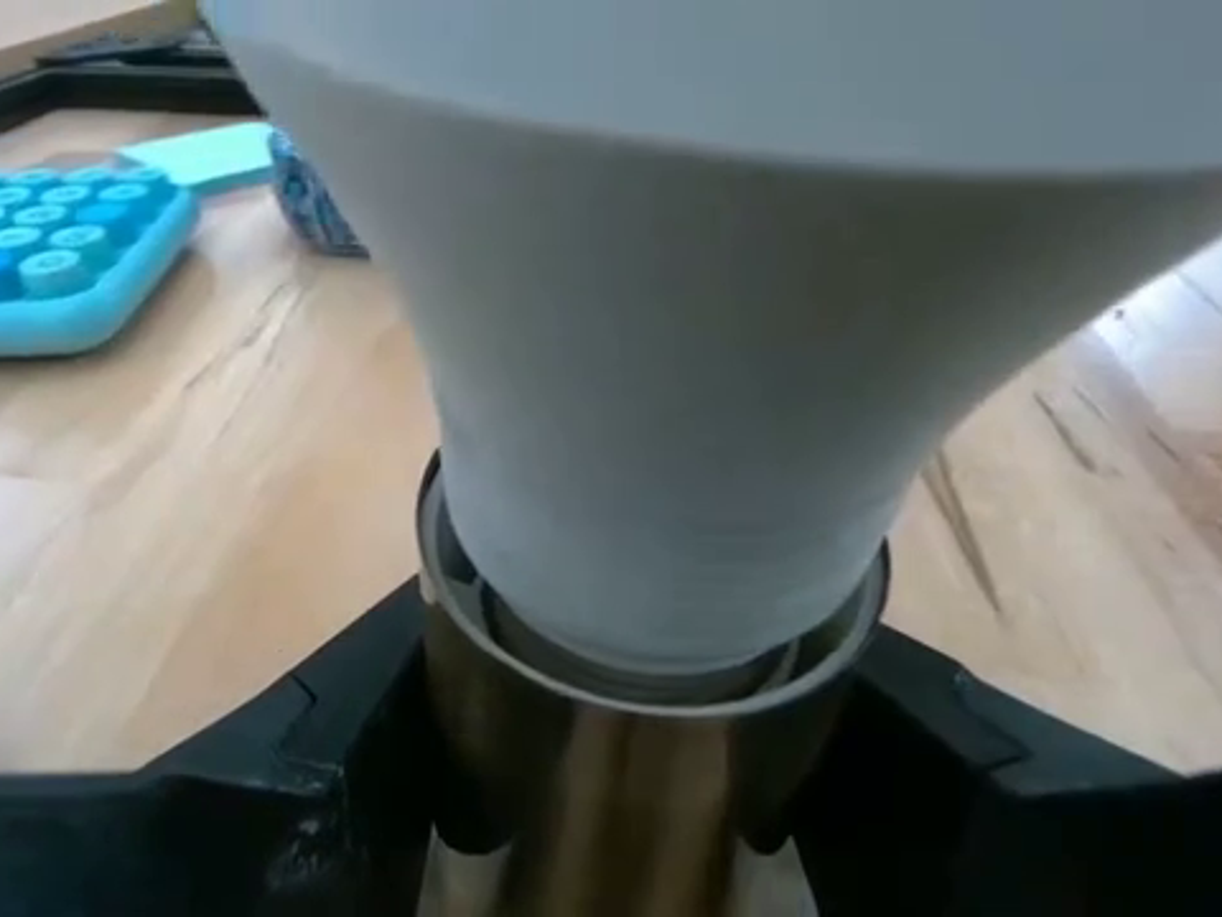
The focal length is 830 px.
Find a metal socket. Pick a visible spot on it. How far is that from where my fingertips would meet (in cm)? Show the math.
Where the fingertips would meet: pixel (614, 610), depth ≈ 11.0 cm
Metal socket: pixel (622, 790), depth ≈ 7.0 cm
Ahead = object depth − fingertip depth = 7.0 − 11.0 = -4.0 cm
Right of the fingertips ≈ -0.3 cm
Down from the fingertips ≈ 0.9 cm
Straight-line distance = √(ahead² + right² + down²) = √((-4.0)² + (-0.3)² + 0.9²) = 4.1 cm
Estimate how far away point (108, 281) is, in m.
0.235
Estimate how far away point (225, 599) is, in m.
0.164
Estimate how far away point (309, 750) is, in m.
0.060
